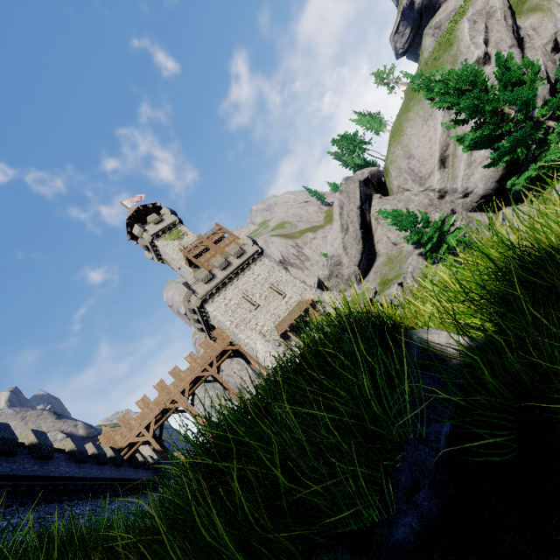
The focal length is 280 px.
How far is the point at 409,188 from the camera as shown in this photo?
3797cm

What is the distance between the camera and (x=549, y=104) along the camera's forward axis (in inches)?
423

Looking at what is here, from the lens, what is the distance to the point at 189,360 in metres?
30.7

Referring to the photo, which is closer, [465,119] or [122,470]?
[465,119]

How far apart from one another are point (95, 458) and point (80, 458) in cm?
272

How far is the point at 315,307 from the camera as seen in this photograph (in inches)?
1239

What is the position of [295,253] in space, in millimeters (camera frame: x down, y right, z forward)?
(-6088, 3493, 63875)

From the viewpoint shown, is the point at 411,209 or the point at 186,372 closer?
the point at 186,372

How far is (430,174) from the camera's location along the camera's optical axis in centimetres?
3553

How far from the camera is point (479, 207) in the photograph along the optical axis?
3369 cm

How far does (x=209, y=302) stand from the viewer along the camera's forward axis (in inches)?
1239

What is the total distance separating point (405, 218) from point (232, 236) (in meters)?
21.5

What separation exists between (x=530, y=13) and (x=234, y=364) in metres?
71.4

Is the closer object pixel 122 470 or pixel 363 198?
pixel 122 470

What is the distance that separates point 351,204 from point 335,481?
1608 inches

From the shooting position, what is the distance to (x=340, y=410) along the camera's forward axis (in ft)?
6.28

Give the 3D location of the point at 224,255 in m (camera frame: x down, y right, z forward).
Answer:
(-3.06, -7.07, 35.62)

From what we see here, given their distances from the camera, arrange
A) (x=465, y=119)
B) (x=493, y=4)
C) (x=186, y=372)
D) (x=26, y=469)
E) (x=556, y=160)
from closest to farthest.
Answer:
(x=556, y=160), (x=465, y=119), (x=26, y=469), (x=186, y=372), (x=493, y=4)

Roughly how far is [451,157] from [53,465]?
155 ft

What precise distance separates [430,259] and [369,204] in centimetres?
1336

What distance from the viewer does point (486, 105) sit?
1086cm

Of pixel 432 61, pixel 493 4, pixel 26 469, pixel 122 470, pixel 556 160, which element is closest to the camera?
pixel 556 160

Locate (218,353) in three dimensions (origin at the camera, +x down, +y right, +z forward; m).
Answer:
(8.16, -6.89, 31.28)
